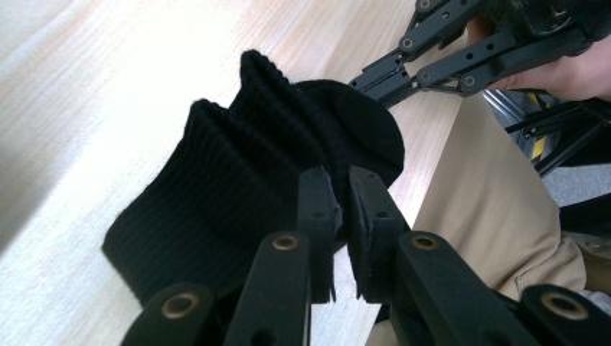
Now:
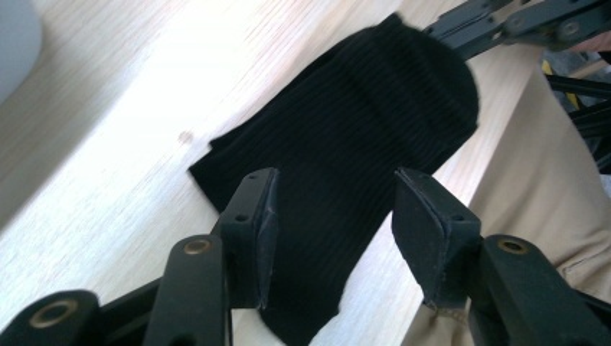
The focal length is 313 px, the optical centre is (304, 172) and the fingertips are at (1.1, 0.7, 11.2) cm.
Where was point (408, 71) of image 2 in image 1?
[336, 121]
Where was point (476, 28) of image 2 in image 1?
[393, 80]
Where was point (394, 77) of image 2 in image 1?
[326, 127]
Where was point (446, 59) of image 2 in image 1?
[369, 109]
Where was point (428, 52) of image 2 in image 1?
[352, 103]
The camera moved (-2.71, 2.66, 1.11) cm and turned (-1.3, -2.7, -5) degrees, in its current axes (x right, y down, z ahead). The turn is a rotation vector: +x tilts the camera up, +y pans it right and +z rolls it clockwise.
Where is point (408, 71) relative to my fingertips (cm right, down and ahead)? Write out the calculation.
Same point in image 1: (336, 121)
Lens distortion: small
Corrected for the turn = (336, 121) rotated by (1.3, 2.7, 5) degrees = (356, 117)
Disparity in x = 356 - 408 = -52 px
Pixels from centre = 356 - 304 = 52 px
Depth = (focal length * move right - pixels from centre * move ahead) / disparity = (313 * (-2.71) - 52 * 1.11) / (-52) = (-848.23 - 57.72) / (-52) = -905.95 / (-52) = 17.4 cm
Right of the camera = (x - centre x) * depth / focal length = (408 - 304) * 17.4 / 313 = 5.8 cm
Down from the camera = (y - centre y) * depth / focal length = (71 - 172) * 17.4 / 313 = -5.6 cm
Offset = (right, down, depth) - fingertips = (5.8, -5.6, 17.4) - (1.1, 0.7, 11.2) = (4.7, -6.3, 6.2) cm
Would the fingertips close on that exact spot? no
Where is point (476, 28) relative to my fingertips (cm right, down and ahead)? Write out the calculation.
Same point in image 1: (393, 80)
Lens distortion: small
Corrected for the turn = (393, 80) rotated by (1.3, 2.7, 5) degrees = (418, 80)
Disparity in x = 418 - 476 = -58 px
Pixels from centre = 418 - 304 = 114 px
Depth = (focal length * move right - pixels from centre * move ahead) / disparity = (313 * (-2.71) - 114 * 1.11) / (-58) = (-848.23 - 126.54) / (-58) = -974.77 / (-58) = 16.8 cm
Right of the camera ≈ 9.4 cm
Down from the camera ≈ -7.8 cm
Offset = (right, down, depth) - fingertips = (9.4, -7.8, 16.8) - (1.1, 0.7, 11.2) = (8.3, -8.5, 5.6) cm
Would the fingertips close on that exact spot? no
